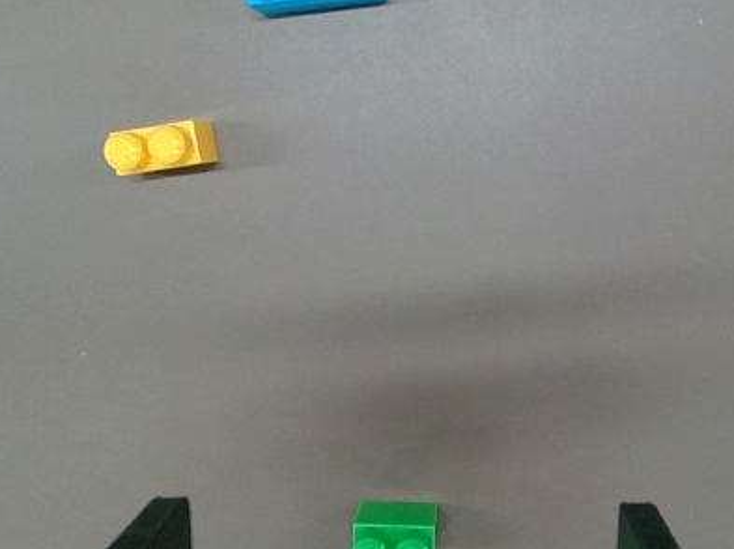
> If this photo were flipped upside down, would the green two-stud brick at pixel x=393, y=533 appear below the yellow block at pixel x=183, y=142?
No
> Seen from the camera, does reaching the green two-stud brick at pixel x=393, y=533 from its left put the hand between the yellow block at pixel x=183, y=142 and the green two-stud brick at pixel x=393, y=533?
Yes
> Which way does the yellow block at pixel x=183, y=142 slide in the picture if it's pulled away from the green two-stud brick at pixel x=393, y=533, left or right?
Left
